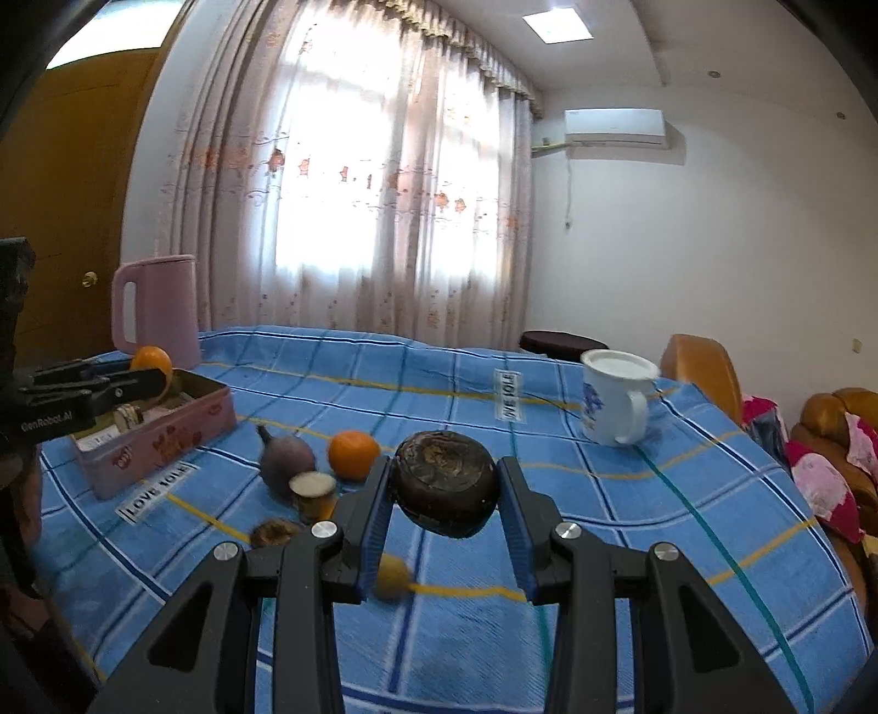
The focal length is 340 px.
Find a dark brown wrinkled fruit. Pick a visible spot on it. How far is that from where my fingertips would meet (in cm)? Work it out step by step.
Where the fingertips would meet: pixel (445, 471), depth: about 12.9 cm
Dark brown wrinkled fruit: pixel (443, 477), depth: about 10.5 cm
Ahead = object depth - fingertip depth = 10.5 - 12.9 = -2.4 cm
Right of the fingertips: about -0.1 cm
Down from the fingertips: about -0.5 cm
Straight-line distance = sqrt(ahead^2 + right^2 + down^2) = sqrt((-2.4)^2 + (-0.1)^2 + (-0.5)^2) = 2.5 cm
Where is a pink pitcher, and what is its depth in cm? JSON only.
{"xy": [165, 318], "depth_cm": 44.3}
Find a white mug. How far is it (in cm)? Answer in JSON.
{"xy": [617, 380], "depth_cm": 33.6}
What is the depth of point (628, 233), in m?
2.031
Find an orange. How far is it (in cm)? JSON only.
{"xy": [352, 452], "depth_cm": 26.9}
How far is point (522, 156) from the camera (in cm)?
212.9
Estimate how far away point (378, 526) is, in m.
0.087
